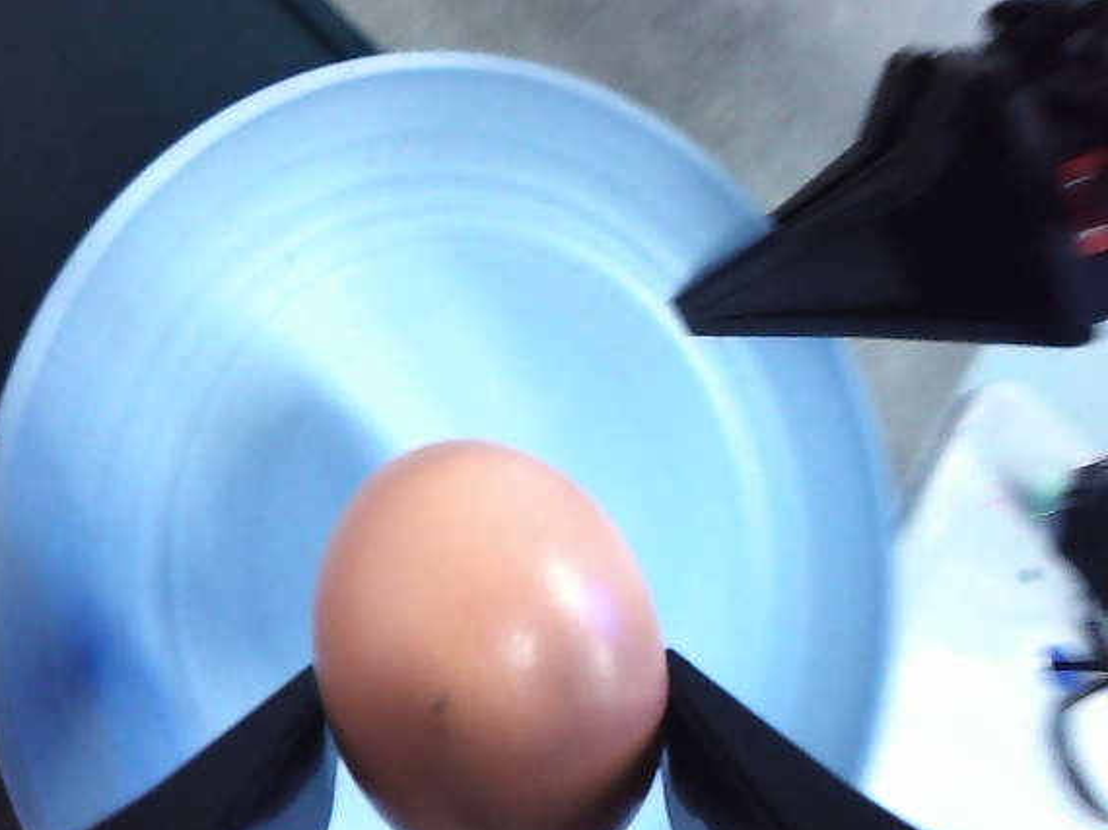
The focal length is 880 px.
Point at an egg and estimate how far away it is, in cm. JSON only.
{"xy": [492, 667], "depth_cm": 8.9}
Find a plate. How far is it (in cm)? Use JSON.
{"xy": [397, 255], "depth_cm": 21.1}
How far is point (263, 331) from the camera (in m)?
0.194
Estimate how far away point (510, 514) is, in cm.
9.7
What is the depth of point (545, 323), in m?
0.228
